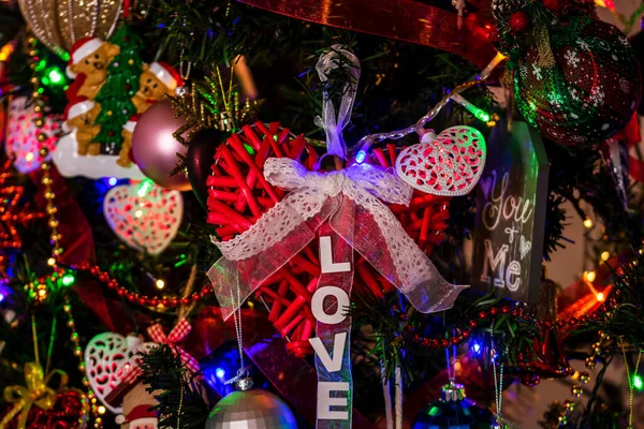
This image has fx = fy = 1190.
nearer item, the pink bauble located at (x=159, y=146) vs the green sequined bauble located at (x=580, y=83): the green sequined bauble
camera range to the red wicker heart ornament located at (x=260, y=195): 90.8cm
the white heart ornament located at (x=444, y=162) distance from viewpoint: 89.4cm
